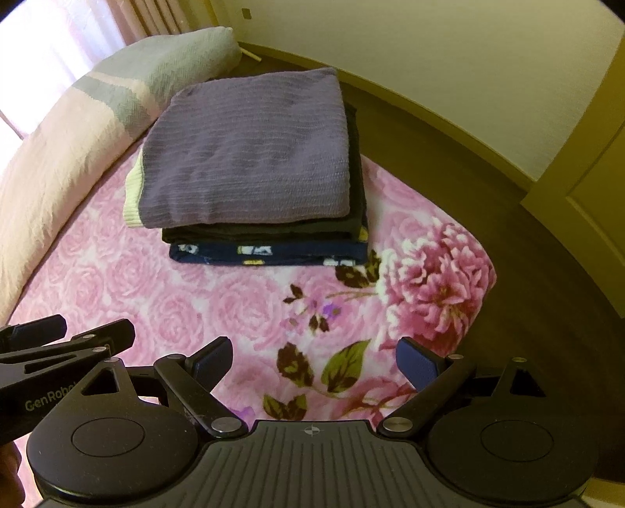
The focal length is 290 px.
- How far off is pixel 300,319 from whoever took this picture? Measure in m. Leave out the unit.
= 0.389
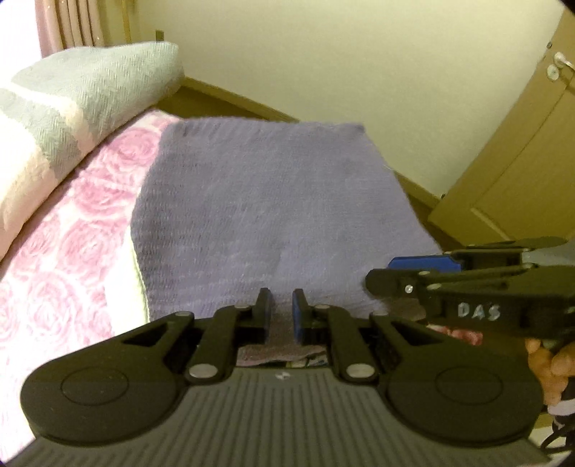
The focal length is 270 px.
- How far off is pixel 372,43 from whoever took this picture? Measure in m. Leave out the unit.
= 0.792
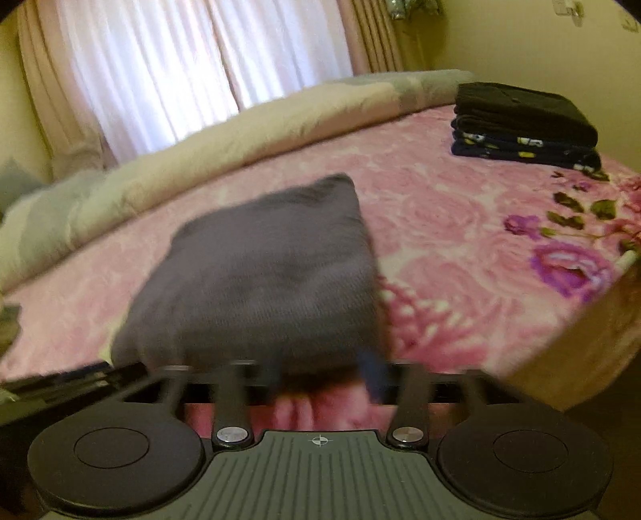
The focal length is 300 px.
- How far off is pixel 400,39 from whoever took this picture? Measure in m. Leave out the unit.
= 1.426
